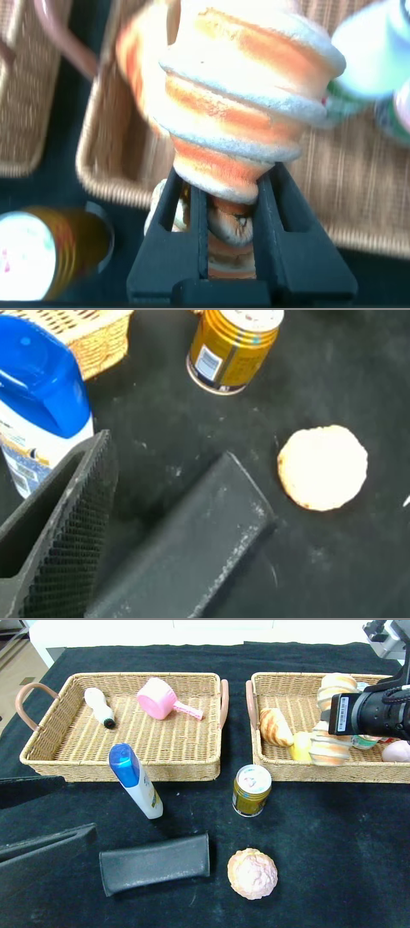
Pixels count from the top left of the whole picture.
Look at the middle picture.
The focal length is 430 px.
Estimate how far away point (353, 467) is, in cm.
36.8
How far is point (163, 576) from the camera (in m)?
0.287
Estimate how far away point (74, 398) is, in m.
0.199
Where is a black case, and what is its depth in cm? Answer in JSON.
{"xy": [171, 568], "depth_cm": 29.1}
